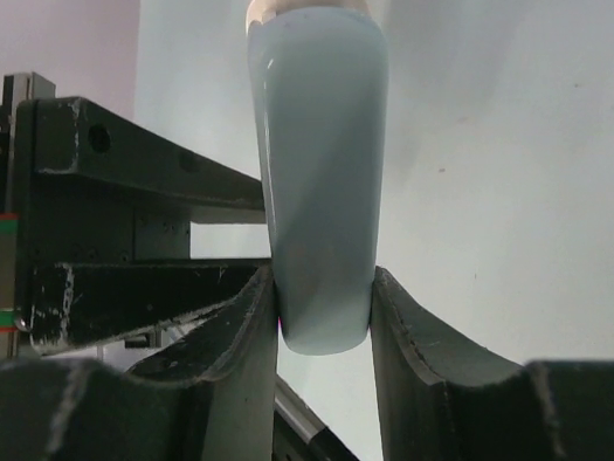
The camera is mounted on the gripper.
**Depth order question: does the surface at (28, 98) come after the surface at (579, 91) going away from the camera?**
no

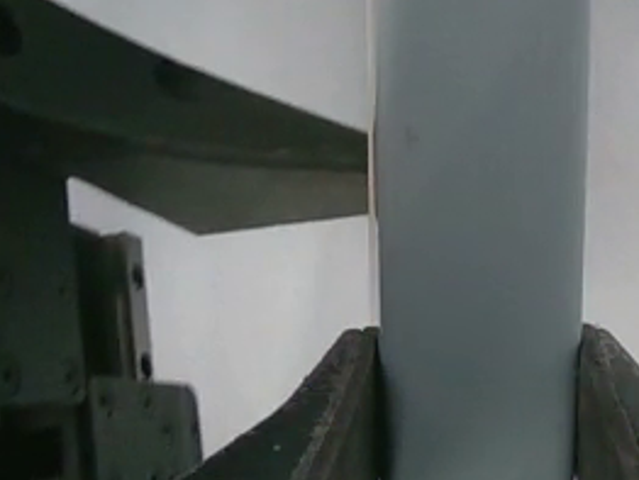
**Depth order question: does the surface at (301, 420) come after the surface at (435, 291) going away from the camera?**
no

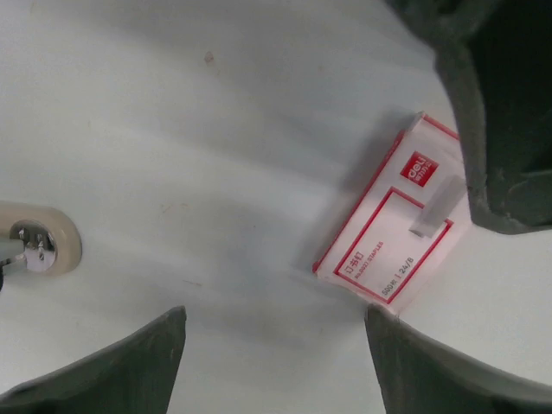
**Depth order question: does the surface at (50, 22) come after the surface at (456, 359) going away from the camera?**
yes

